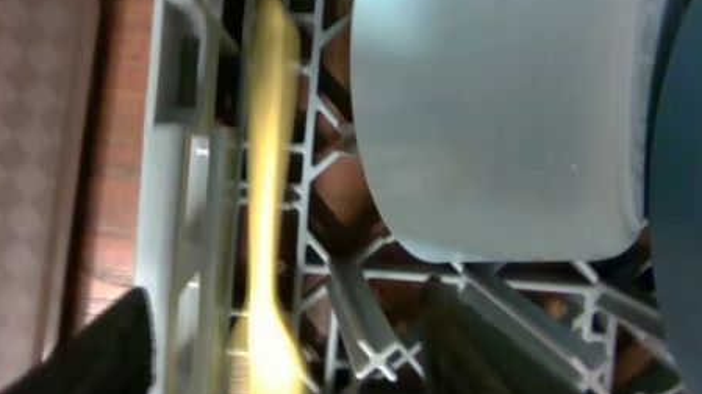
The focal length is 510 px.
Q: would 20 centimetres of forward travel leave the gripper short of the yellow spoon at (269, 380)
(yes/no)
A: No
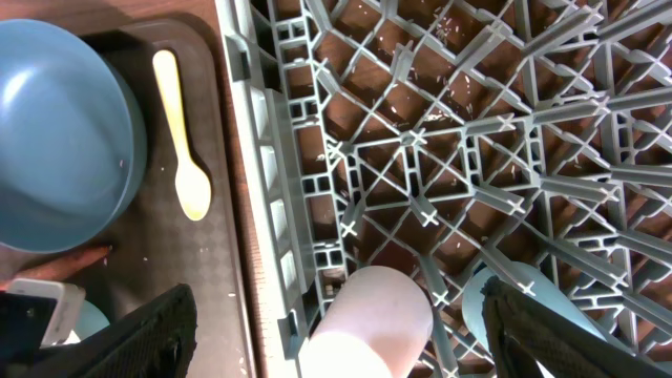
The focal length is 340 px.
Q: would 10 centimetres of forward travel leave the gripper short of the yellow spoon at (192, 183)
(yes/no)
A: Yes
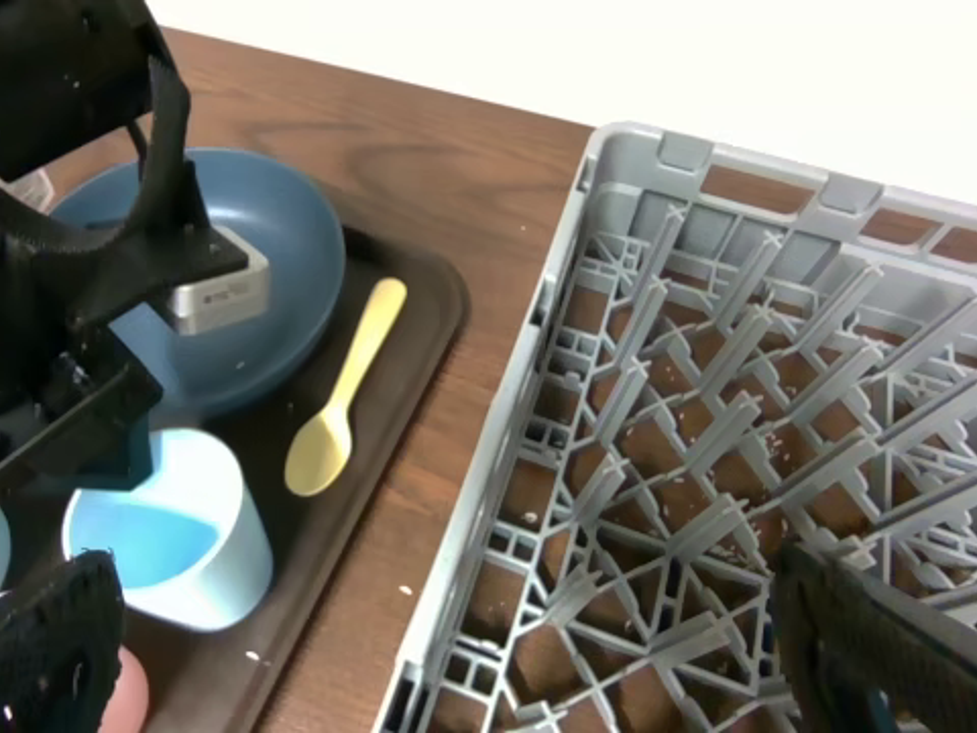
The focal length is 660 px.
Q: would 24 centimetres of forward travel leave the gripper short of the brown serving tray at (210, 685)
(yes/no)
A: No
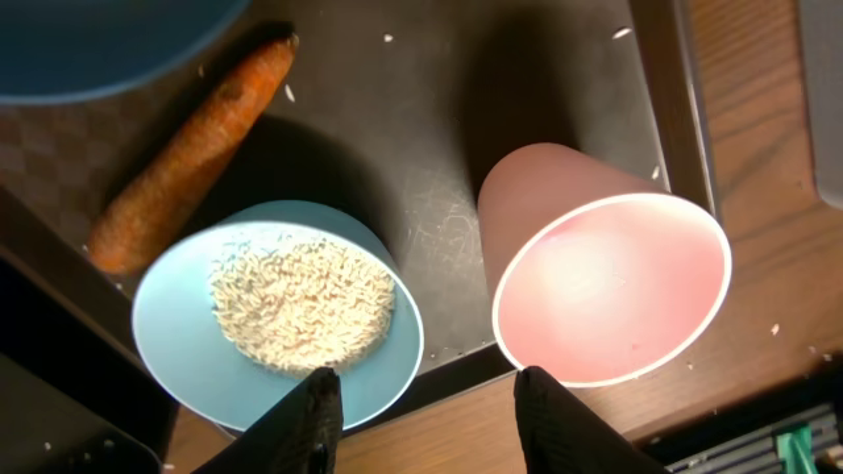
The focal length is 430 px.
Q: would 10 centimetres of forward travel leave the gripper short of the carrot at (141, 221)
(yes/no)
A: No
